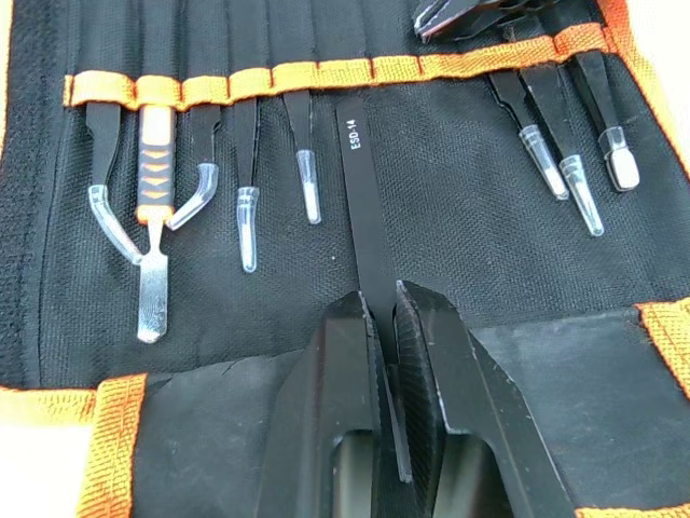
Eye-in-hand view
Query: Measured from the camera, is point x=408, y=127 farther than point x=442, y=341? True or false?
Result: True
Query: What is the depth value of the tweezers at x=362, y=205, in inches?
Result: 4.6 inches
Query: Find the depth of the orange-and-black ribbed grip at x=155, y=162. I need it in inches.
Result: 4.6 inches
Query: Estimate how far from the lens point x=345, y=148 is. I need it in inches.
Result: 4.9 inches
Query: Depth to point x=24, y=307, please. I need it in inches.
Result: 4.0 inches
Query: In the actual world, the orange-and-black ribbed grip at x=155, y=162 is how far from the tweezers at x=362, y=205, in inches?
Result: 2.3 inches
